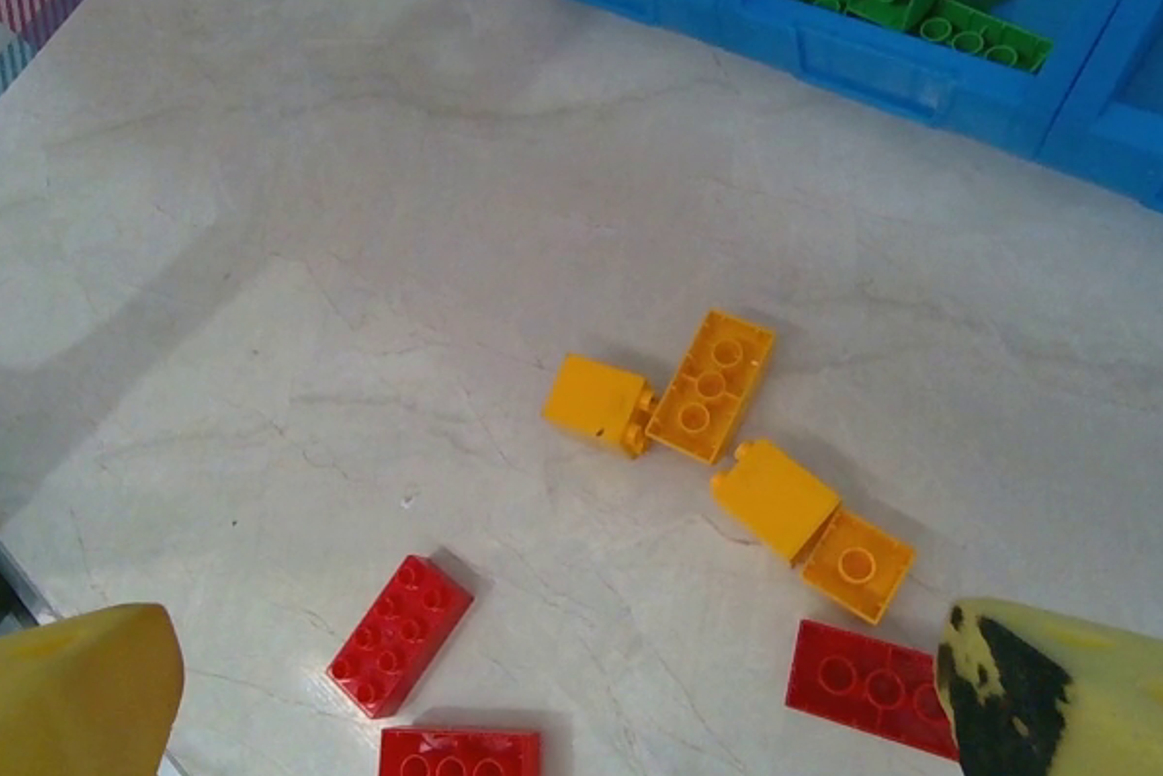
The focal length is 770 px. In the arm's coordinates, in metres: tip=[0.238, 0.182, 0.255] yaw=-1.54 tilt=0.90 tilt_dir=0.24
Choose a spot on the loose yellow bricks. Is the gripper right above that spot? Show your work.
Loose yellow bricks: pixel (712, 386)
Where the gripper would land: (711, 673)
Error right in the image ~ 0.013 m
Error up in the image ~ 0.115 m
Image right, in the arm's axes = (cos(yaw), sin(yaw)) = (cos(-1.54), sin(-1.54)) = (0.031, -1.000)
Image up, in the arm's axes = (-sin(yaw), cos(yaw)) = (1.000, 0.031)
Move = error right * image right + error up * image up = 0.013 * (0.031, -1.000) + 0.115 * (1.000, 0.031) = (0.115, -0.009) m
Goal = tip + move = (0.238, 0.182) + (0.115, -0.009) = (0.353, 0.173) m
Distance to move = sqrt(0.115**2 + (-0.009)**2) = 0.115 m
Lined up (within 0.02 m)? 0.115 >= 0.02, so no
